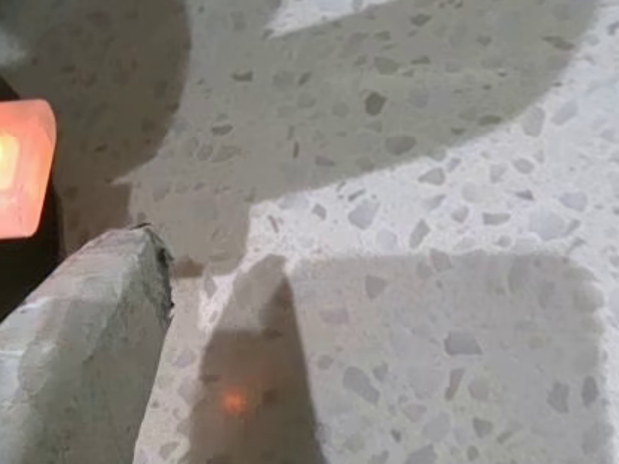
* **camera depth of the point at <482, 275>:** 13.9 cm
* **camera range to the point at <560, 333>:** 13.1 cm
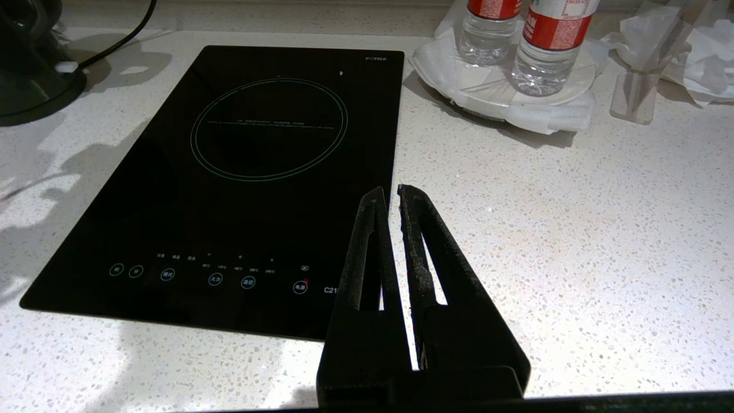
* **camera depth of the point at <199, 382>:** 27.6 cm
* **camera range to the point at <213, 355>:** 28.8 cm
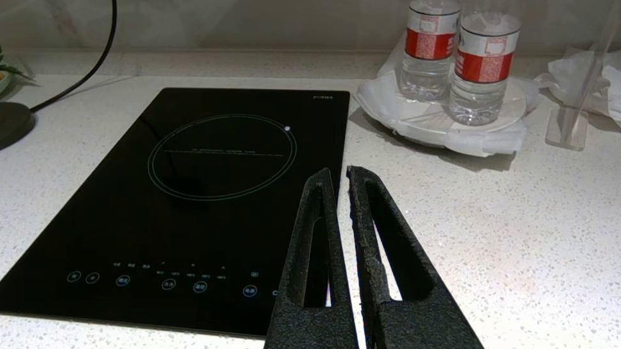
* **camera depth of the point at <594, 235>:** 40.5 cm
* **camera range to the point at <187, 101>:** 64.8 cm
